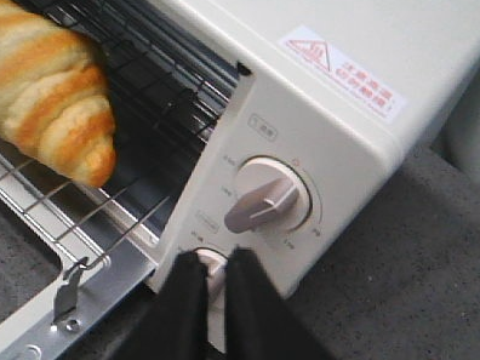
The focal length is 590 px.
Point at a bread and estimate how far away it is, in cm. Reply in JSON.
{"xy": [28, 79], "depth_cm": 30.4}
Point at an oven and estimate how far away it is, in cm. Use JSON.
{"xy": [286, 43], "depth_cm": 24.7}
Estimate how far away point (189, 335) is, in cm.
9.0
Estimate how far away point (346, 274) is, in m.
0.439
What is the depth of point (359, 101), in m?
0.230
